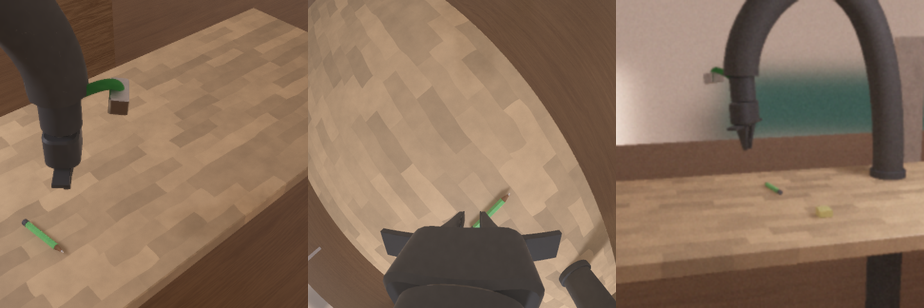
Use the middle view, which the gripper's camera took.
What's the depth of the point at 610,68 in this frame, in inches? -> 28.5 in
How far is it from the pencil at 493,209 over to the point at 545,276, in inches? -> 9.8 in
Report the depth value at the pencil at 493,209. Report lengths in inches. -> 9.4 in
What's the camera depth reading for the point at 415,155, in inches? -> 9.7 in
depth check: the point at 525,129 vs the point at 545,276, which is farther -> the point at 545,276
Any idea how far the point at 584,206 is from the point at 415,155, in inches? -> 12.9 in
Measure how far the point at 576,174 and the point at 610,68 are from each other. Report lengths in inches. -> 49.1 in
Tell me the distance between the point at 416,173 and the point at 525,129. Report lengths in inches. -> 7.2 in
